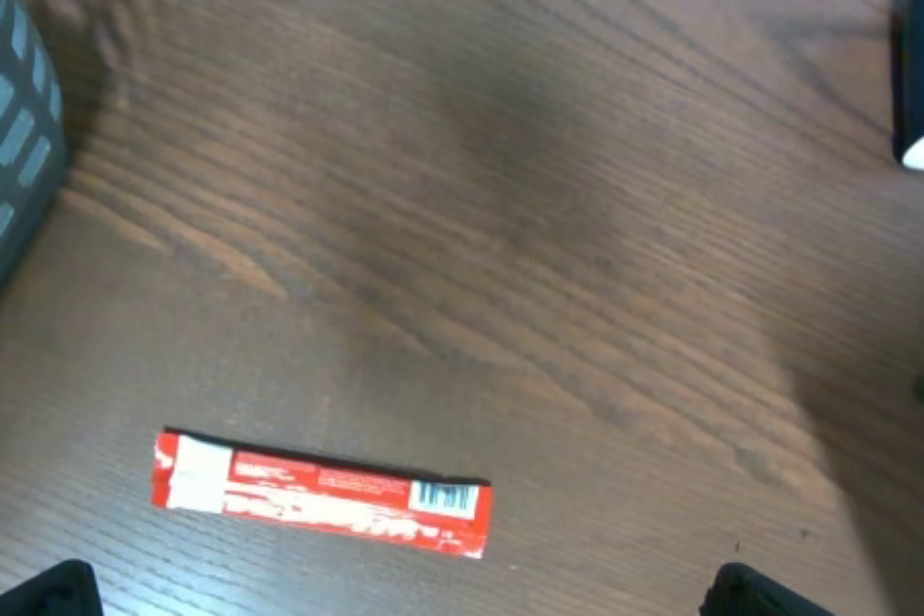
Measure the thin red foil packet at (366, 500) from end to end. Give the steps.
Real size ~ 16.0 cm
Opposite edges: (155, 466), (490, 521)
Apparent size = sqrt((490 - 155)**2 + (521 - 466)**2) = 339 px
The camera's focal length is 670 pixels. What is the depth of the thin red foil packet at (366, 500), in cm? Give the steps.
Depth = focal length * real size / apparent size = 670 * 16.0 / 339 = 31.6 cm
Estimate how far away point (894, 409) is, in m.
0.358
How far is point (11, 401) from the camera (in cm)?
30.7
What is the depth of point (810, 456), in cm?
34.8
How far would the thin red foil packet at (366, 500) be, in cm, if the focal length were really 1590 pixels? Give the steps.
Depth = focal length * real size / apparent size = 1590 * 16.0 / 339 = 75.0 cm
